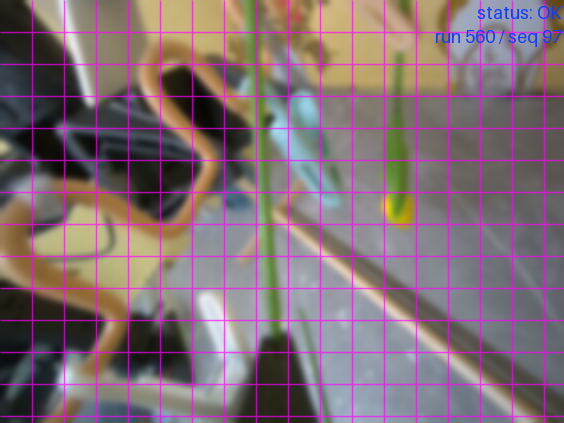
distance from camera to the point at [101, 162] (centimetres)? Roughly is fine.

14 centimeters

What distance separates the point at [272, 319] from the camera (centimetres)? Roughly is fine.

9 centimeters

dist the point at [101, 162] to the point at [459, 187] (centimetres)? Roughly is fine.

45 centimeters

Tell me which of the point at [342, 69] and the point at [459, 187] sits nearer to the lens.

the point at [459, 187]

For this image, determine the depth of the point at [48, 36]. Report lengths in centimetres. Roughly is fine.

14 centimeters

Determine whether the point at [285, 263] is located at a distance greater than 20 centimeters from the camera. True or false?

true

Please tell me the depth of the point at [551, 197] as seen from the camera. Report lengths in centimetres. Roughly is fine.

31 centimeters

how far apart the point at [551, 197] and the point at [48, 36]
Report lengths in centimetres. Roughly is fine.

52 centimeters

